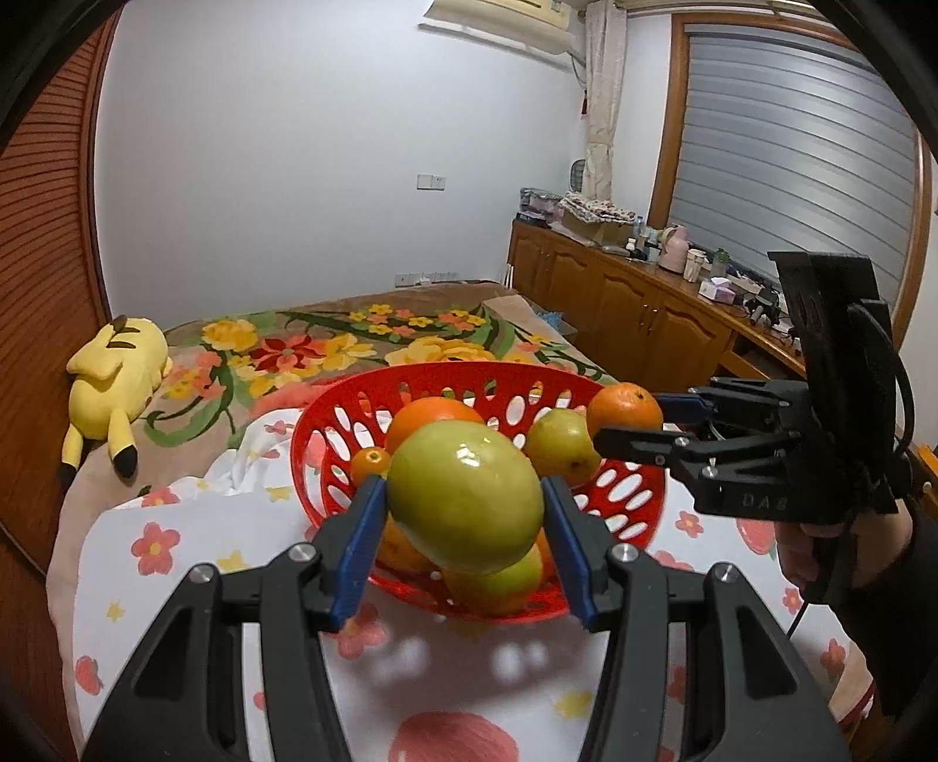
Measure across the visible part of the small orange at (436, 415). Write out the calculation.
Physical span ≈ 6.2 cm
Endpoints: (387, 433), (466, 405)
Apparent span = √((466 - 387)² + (433 - 405)²) = 84 px
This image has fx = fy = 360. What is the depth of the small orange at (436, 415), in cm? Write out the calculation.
Distance = focal length × physical span / apparent span = 360 × 6.2 / 84 = 26.6 cm
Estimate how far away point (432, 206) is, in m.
1.925
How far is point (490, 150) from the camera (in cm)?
183.5
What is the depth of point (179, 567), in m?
0.192
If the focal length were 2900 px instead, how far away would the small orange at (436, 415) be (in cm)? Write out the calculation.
Distance = focal length × physical span / apparent span = 2900 × 6.2 / 84 = 214.0 cm
